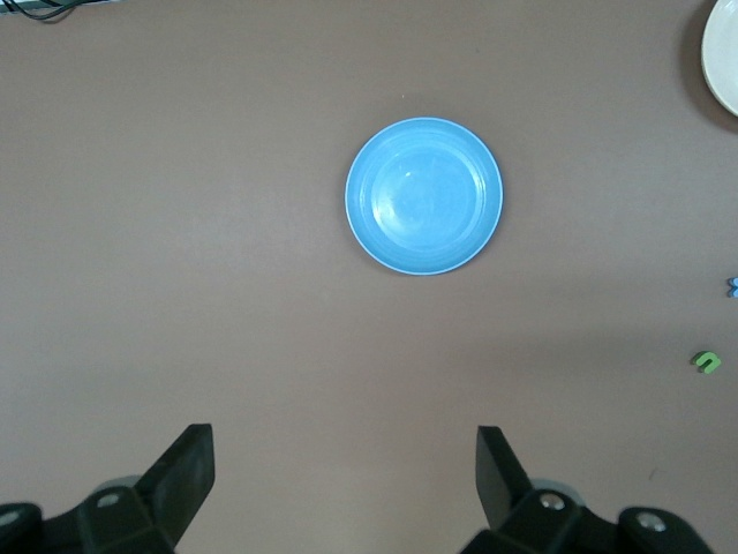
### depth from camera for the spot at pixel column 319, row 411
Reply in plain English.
About 633 millimetres.

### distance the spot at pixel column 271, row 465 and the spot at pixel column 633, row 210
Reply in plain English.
It comes to 606 millimetres.

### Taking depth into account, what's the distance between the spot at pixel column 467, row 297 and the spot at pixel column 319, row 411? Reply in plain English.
I'd say 261 millimetres.

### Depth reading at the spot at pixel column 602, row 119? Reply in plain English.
Around 567 millimetres.

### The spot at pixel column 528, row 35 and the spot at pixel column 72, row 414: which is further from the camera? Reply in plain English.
The spot at pixel column 72, row 414 is more distant.

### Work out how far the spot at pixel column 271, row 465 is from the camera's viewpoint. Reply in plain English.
Around 646 millimetres.

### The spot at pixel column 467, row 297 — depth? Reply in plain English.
Its depth is about 600 millimetres.

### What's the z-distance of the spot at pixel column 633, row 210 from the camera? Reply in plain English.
Around 571 millimetres.

